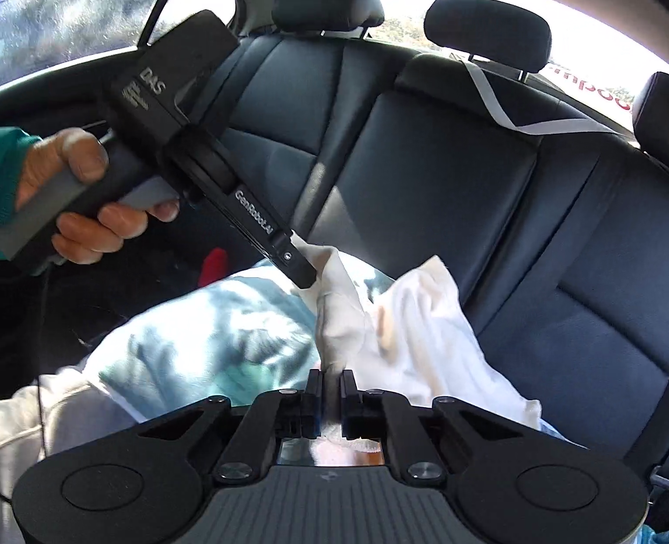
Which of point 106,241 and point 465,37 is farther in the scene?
point 465,37

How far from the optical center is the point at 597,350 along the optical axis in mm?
341

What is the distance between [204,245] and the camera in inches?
26.92

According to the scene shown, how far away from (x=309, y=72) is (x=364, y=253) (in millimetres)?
391

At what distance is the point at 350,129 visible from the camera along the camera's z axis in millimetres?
486

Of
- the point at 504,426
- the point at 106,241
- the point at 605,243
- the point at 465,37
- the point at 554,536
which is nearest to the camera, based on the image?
the point at 554,536

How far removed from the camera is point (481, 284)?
397 mm

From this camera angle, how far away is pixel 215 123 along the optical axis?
662mm

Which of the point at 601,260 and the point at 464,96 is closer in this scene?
the point at 601,260

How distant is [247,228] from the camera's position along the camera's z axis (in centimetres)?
16.8

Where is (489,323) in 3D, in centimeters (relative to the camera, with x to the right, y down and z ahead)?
(20.7, 6.6, 39.4)

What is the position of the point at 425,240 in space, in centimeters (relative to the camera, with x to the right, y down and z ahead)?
(12.0, -4.3, 41.7)

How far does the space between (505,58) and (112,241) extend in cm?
52.5

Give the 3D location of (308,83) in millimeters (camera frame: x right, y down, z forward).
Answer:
(-49, -366, 552)

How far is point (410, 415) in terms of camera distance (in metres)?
0.080

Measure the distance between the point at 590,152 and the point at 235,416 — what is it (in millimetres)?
498

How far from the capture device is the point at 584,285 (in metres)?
0.353

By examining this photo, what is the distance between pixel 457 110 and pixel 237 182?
0.378 meters

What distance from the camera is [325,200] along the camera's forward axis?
50.2cm

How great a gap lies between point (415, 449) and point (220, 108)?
2.545 feet

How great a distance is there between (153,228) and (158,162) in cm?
72.2

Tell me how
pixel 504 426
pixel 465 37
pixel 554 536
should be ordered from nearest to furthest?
pixel 554 536 → pixel 504 426 → pixel 465 37
